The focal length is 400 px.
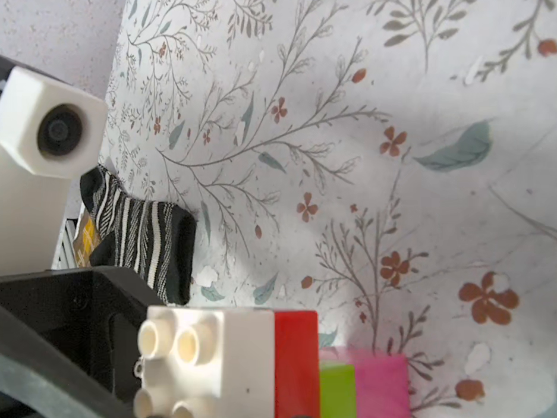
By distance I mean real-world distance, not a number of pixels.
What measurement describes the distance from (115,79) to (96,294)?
18.04 inches

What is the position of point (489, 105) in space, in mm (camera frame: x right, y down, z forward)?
(73, -34, 152)

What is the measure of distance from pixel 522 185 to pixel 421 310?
0.053 m

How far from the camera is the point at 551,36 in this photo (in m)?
0.140

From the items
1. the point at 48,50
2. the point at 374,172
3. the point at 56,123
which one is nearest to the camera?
the point at 56,123

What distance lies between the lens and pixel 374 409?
14.3cm

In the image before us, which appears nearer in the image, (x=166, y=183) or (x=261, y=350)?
(x=261, y=350)

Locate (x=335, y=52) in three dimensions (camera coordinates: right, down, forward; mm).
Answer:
(28, -75, 212)

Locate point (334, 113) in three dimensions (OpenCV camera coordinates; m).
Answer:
(0.027, -0.045, 0.208)

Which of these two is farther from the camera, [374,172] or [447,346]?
[374,172]

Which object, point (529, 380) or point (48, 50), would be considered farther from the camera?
point (48, 50)

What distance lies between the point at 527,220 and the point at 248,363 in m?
0.102

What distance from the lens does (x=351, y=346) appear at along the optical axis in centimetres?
18.3

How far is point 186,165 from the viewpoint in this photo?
331 millimetres

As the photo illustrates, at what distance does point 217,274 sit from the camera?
0.899ft

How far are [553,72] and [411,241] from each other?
0.068 metres

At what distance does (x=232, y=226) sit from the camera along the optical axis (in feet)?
0.874

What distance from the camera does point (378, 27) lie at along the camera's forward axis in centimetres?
19.3

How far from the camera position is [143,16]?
0.469m

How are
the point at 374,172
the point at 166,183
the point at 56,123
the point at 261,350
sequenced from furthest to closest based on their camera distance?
the point at 166,183, the point at 374,172, the point at 56,123, the point at 261,350

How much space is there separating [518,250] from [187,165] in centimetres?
25.0

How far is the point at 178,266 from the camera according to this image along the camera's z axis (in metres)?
0.300

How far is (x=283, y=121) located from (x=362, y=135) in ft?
0.200
